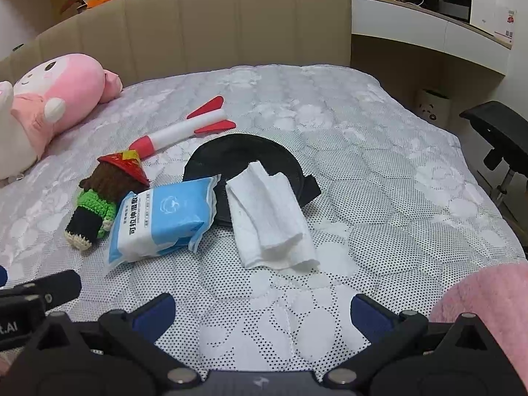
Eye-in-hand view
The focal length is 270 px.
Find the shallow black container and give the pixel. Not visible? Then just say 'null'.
[247, 154]
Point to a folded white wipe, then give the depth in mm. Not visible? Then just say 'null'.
[272, 220], 234 millimetres
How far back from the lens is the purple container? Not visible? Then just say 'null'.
null
